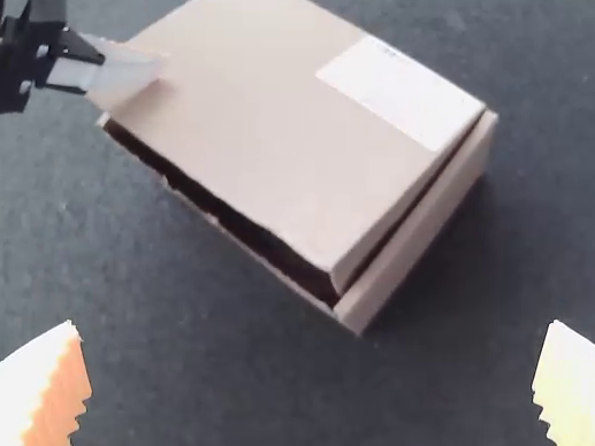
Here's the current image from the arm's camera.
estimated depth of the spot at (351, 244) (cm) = 26.4
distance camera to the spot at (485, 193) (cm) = 37.5
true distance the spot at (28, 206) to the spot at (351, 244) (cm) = 28.5
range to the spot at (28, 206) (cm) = 43.7
